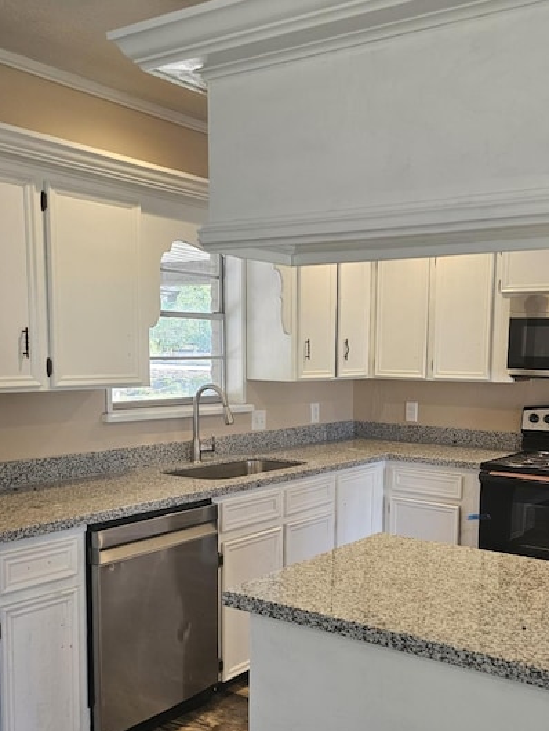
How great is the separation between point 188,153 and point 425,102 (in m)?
2.61

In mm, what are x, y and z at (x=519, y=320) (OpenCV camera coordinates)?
(1291, -235, 4025)

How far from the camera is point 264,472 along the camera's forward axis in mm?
3775

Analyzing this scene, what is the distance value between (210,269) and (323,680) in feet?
9.43

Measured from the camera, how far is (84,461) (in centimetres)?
348

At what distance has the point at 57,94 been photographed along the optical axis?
3404mm

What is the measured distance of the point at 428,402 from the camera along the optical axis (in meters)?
4.76

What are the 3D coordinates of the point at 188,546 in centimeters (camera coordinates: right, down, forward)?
(-35, 73, 310)

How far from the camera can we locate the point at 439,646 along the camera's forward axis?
1475mm

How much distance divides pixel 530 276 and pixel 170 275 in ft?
6.01

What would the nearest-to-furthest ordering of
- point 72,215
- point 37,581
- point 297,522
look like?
point 37,581
point 72,215
point 297,522

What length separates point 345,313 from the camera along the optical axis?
4461 millimetres

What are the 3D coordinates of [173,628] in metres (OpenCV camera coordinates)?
(-0.41, 1.06, 3.06)

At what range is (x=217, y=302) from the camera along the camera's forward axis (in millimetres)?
4323

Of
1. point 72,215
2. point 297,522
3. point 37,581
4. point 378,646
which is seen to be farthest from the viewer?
point 297,522

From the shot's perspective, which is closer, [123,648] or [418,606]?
[418,606]

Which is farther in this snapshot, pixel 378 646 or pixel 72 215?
pixel 72 215

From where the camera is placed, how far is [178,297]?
13.5 ft

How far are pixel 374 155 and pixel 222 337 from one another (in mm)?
2785

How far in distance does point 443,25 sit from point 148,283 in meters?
2.09

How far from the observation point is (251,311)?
4.28 metres

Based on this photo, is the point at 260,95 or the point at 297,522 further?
the point at 297,522

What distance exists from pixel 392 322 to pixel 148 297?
5.53 ft
